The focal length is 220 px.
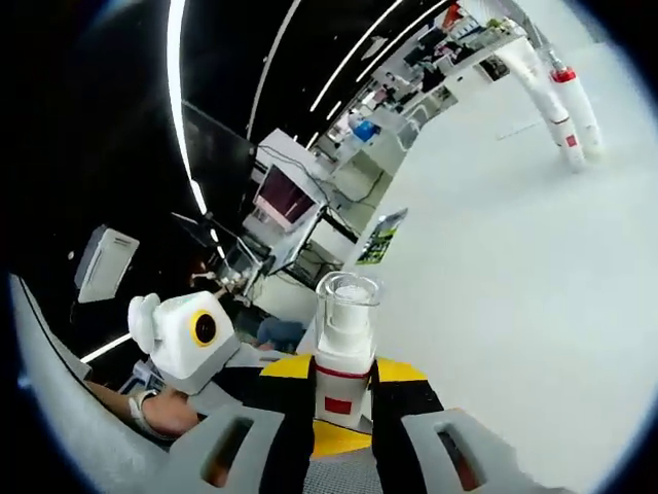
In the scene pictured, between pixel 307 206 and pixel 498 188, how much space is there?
0.641 m

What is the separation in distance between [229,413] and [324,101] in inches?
239.18

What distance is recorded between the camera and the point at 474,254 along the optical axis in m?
0.259

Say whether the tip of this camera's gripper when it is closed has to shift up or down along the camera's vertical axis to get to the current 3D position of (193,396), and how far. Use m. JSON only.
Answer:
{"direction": "down", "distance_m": 0.047}

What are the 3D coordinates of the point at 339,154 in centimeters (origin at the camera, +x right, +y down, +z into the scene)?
(-4.9, -166.4, 323.0)

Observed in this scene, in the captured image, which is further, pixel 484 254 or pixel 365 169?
pixel 365 169

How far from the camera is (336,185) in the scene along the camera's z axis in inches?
147.29

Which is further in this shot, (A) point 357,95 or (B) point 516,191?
(A) point 357,95

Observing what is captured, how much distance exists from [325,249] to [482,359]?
1.880m

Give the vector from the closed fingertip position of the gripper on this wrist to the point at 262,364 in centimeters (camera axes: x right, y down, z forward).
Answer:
(-8.0, 3.6, 3.3)

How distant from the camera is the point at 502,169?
28.9cm

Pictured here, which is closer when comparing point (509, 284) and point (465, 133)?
point (509, 284)

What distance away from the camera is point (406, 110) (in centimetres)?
196.9

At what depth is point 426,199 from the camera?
0.460 metres

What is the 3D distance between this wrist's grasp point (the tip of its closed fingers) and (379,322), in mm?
223

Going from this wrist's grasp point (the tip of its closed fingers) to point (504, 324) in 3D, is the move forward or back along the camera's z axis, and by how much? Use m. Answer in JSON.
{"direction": "forward", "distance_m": 0.041}

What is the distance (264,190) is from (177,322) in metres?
0.825

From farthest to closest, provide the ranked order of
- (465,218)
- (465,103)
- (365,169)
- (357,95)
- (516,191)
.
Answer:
1. (357,95)
2. (365,169)
3. (465,103)
4. (465,218)
5. (516,191)

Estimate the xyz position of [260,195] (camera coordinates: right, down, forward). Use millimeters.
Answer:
(-360, -276, 875)

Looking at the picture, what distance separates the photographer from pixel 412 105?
1.928 metres

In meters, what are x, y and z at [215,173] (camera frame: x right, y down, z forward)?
(-0.537, -0.357, 0.751)

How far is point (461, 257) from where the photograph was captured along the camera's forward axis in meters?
0.278

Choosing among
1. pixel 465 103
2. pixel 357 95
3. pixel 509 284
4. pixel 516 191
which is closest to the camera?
pixel 509 284

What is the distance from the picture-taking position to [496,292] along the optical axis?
0.198m

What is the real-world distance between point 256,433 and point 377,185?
147.26 inches

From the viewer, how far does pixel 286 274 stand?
1.774 meters

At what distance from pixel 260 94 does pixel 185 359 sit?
400.5cm
